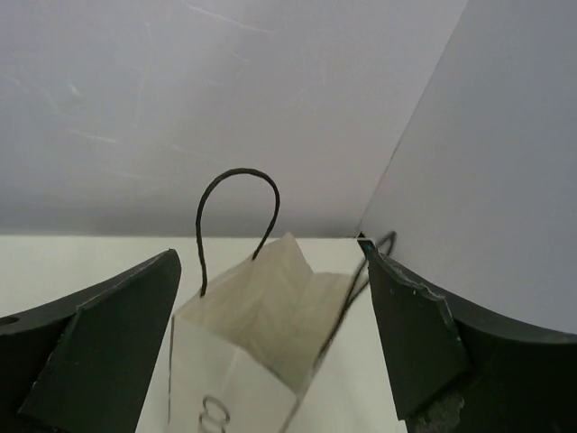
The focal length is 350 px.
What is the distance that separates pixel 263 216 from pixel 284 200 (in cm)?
5.1

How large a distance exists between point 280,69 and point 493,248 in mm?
374

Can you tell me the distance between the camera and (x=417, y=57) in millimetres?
524

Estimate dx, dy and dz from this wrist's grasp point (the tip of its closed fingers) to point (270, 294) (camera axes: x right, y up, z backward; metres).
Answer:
(-0.012, -0.055, -0.200)

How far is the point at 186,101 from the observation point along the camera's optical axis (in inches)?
19.02

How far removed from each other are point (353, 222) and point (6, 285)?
0.579 metres

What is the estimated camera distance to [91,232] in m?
0.584

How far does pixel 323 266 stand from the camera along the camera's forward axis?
61.6cm

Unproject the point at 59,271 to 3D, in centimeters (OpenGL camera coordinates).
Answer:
(-31.4, -6.7, -47.9)

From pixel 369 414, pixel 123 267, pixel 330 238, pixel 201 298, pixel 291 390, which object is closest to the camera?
pixel 291 390

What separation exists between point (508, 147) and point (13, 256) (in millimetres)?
672

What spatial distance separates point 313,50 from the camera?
0.480 metres

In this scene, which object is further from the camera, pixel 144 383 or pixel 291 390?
pixel 291 390

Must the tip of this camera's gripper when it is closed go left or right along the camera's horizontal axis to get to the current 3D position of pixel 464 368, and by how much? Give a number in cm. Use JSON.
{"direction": "right", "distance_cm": 4.2}

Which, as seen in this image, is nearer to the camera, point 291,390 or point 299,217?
point 291,390

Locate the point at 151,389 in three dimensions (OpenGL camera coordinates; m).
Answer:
(-0.154, -0.188, -0.394)

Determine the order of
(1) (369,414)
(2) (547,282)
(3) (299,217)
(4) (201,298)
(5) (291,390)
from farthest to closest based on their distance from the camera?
(3) (299,217), (1) (369,414), (2) (547,282), (4) (201,298), (5) (291,390)

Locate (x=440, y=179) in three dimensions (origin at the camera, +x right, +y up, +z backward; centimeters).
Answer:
(23.5, 6.6, -54.5)

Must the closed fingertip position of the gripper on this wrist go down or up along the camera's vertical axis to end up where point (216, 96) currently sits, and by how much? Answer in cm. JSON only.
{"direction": "up", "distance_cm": 19.0}

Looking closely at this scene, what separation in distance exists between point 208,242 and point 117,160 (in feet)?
0.617

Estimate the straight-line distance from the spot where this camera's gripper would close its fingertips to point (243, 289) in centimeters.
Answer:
16.9

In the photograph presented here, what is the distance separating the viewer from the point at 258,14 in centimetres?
43.4

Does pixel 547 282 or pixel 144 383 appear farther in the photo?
pixel 547 282

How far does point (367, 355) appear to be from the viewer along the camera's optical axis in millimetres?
498

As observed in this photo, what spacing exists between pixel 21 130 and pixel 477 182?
0.614 metres

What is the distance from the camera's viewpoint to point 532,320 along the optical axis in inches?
16.33

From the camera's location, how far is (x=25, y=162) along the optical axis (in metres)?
0.483
